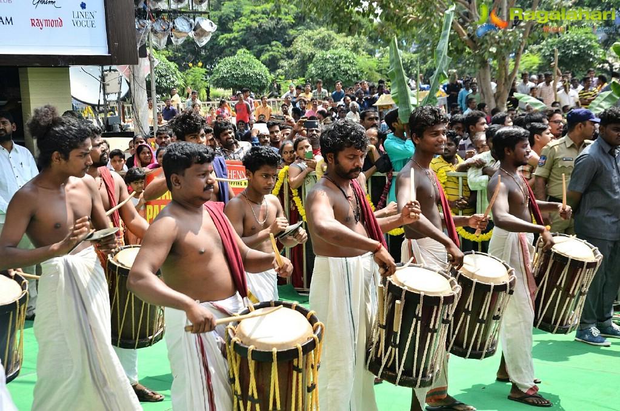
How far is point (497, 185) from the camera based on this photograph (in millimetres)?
5379

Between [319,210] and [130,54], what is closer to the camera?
[319,210]

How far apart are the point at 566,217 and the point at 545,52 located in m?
25.7

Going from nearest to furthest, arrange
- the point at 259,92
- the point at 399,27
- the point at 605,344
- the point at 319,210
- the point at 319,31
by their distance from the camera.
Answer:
the point at 319,210
the point at 605,344
the point at 399,27
the point at 259,92
the point at 319,31

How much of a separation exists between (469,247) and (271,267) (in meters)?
5.11

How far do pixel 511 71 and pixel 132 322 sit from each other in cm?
1184

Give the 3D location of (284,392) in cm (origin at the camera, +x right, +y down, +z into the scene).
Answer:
(-13, 96, 345)

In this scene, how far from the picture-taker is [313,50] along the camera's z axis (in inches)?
1665

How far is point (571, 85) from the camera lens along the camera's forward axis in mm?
20844

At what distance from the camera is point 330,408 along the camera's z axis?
4414 millimetres

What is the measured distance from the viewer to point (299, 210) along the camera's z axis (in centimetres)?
880

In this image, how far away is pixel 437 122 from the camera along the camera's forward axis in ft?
16.6

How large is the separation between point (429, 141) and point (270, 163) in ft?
4.02

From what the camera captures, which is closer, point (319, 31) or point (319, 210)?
point (319, 210)

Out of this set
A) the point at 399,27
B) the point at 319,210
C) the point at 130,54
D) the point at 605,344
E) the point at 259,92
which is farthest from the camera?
the point at 259,92

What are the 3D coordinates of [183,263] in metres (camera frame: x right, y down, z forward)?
(-0.68, 0.32, 3.65)

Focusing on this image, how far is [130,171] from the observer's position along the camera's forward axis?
25.3ft

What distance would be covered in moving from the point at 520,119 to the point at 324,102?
11507 mm

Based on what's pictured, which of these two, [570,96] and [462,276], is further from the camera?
[570,96]

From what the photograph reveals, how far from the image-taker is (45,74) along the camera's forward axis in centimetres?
1007

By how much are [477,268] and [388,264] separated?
980 mm

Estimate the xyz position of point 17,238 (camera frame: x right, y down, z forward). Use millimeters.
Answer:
(-1822, 206, 4203)

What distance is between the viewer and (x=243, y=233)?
5270 mm
